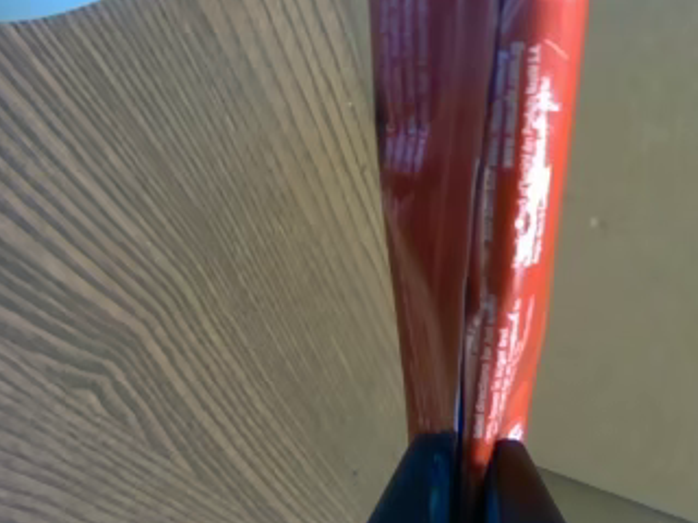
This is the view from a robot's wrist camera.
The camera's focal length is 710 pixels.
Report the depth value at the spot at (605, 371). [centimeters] 47.8 cm
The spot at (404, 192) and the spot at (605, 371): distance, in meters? 0.428 m
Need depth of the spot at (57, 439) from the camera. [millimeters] 205 mm
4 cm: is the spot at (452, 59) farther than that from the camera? yes
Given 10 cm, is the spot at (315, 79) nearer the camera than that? no
